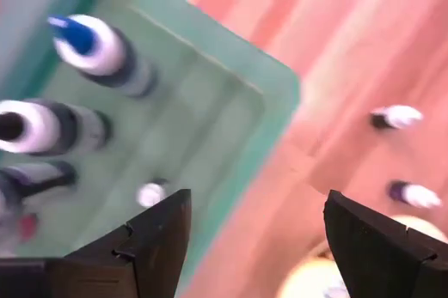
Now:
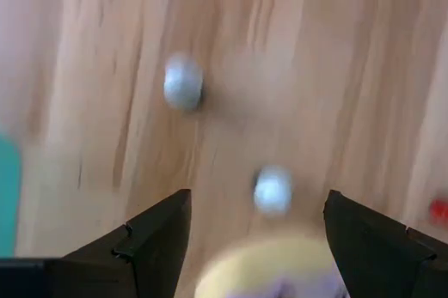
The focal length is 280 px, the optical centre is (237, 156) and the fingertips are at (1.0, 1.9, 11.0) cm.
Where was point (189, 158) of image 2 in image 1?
[364, 156]
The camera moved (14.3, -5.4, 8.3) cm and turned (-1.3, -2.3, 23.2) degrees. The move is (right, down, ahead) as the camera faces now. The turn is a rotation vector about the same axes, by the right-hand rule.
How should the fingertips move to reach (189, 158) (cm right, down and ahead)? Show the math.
In image 1: (364, 156)
Lens distortion: small
With the camera's turn undone = (364, 156) rotated by (1.3, 2.3, -23.2) degrees = (366, 96)
Disparity in x = 366 - 189 = 177 px
Pixels from centre = 366 - 237 = 129 px
Depth = (focal length × move right - pixels from centre × move ahead) / disparity = (280 × 14.3 - 129 × 8.3) / 177 = (4004 - 1070.7) / 177 = 2933.3 / 177 = 16.6 cm
Right of the camera = (x - centre x) × depth / focal length = (189 - 237) × 16.6 / 280 = -2.8 cm
Down from the camera = (y - centre y) × depth / focal length = (158 - 156) × 16.6 / 280 = 0.1 cm
From the fingertips = (right, down, depth) - fingertips = (-2.8, 0.1, 16.6) - (1.0, 1.9, 11.0) = (-3.8, -1.8, 5.6) cm
Would the fingertips close on that exact spot? no
